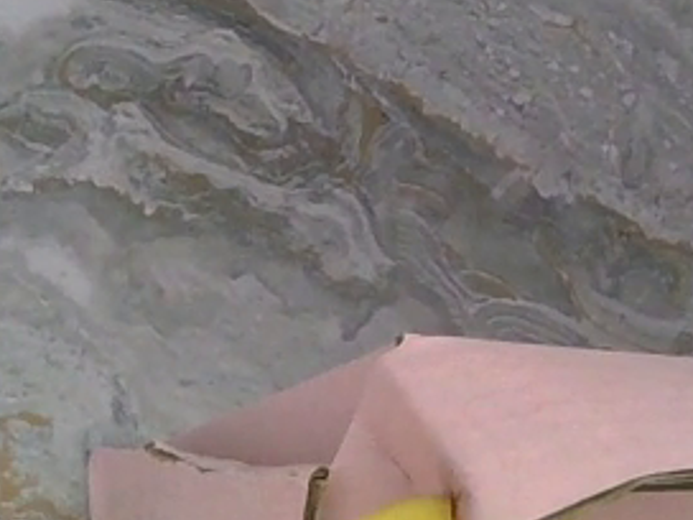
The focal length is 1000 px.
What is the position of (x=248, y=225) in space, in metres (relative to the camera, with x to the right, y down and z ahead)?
(-0.023, -0.008, 0.241)

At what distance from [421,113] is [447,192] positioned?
0.073 feet

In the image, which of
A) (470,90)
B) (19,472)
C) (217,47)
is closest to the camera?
(19,472)

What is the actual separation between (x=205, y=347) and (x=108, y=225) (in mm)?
35

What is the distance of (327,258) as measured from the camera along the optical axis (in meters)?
0.247

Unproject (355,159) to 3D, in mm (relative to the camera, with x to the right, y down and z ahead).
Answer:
(3, -26, 255)

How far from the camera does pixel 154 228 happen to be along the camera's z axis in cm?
23.2

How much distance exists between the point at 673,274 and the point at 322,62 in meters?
0.120

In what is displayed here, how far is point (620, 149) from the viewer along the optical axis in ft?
0.946

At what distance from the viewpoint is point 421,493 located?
9.5 centimetres

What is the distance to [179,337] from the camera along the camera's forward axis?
0.756 ft

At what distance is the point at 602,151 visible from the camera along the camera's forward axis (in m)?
0.286

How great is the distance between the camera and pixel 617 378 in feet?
0.365

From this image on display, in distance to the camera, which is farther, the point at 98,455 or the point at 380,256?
the point at 380,256

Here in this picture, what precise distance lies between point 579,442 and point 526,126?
0.192 meters

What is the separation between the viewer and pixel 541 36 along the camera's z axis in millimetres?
285

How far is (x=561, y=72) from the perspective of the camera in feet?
0.936

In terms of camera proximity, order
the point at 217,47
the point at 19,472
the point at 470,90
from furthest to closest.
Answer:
1. the point at 470,90
2. the point at 217,47
3. the point at 19,472

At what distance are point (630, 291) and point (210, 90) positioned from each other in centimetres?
13.0

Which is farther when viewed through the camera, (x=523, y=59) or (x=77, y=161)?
(x=523, y=59)

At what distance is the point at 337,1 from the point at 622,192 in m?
0.099

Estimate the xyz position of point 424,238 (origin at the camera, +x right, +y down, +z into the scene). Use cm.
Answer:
(2.0, -0.6, 25.8)
